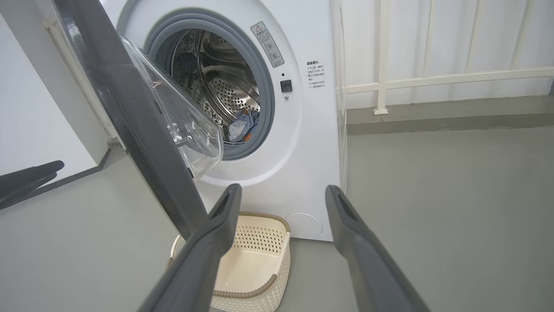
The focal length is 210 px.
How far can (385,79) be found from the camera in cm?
101.6

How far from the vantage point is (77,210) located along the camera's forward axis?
1.07 m

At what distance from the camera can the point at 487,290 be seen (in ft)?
1.36

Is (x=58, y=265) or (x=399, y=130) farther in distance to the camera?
(x=399, y=130)

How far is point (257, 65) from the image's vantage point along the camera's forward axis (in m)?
0.40

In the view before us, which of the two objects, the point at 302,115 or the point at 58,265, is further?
the point at 58,265

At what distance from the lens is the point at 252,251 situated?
2.046ft

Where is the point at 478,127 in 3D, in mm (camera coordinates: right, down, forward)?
(951, -147, 962)

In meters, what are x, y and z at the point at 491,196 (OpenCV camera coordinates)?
(0.658, 0.116, 0.622)

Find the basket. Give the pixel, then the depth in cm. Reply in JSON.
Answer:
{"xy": [255, 256], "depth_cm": 61.6}

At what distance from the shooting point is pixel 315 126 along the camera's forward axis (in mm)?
422

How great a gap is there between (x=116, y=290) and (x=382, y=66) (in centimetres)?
133.1

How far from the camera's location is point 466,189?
2.193ft

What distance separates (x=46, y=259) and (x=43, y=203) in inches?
28.99

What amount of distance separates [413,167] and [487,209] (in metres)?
0.27

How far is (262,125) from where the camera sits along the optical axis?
46.9 cm

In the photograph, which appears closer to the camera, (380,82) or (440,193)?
(440,193)

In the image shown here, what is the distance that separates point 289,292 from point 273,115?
41.8 centimetres
